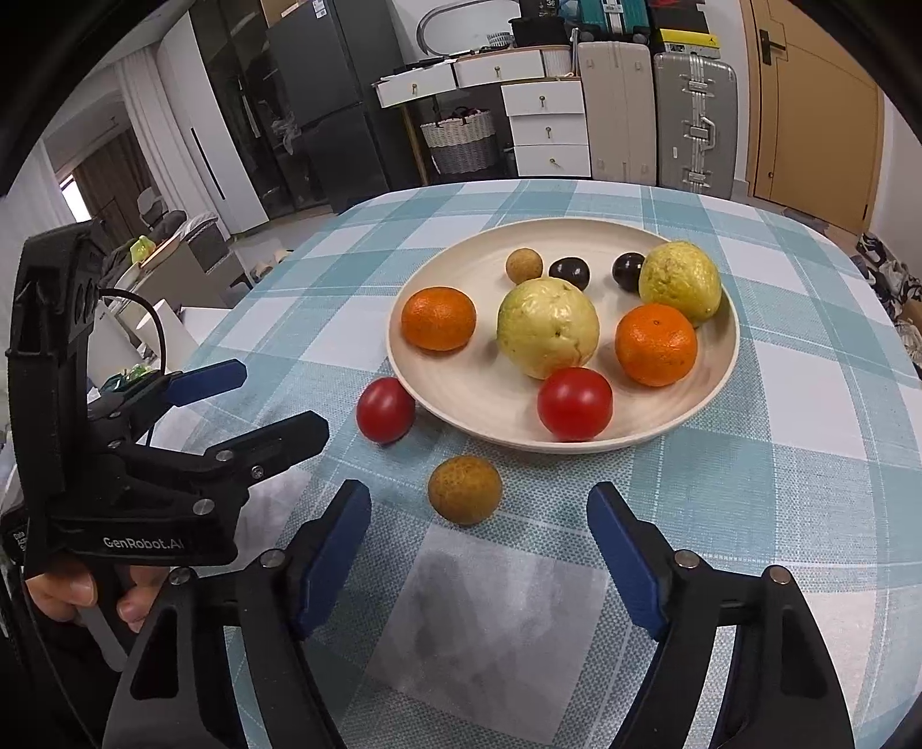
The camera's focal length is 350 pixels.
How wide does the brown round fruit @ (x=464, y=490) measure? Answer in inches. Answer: 1.2 inches.
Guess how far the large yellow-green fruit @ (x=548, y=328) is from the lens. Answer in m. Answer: 0.150 meters.
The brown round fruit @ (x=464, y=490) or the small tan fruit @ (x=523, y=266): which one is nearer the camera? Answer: The brown round fruit.
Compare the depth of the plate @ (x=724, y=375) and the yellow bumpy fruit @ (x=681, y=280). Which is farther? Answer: The yellow bumpy fruit.
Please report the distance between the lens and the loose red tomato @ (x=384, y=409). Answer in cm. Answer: 16.7 centimeters.
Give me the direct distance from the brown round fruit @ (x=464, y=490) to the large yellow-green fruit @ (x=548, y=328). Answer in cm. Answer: 7.7 centimeters.
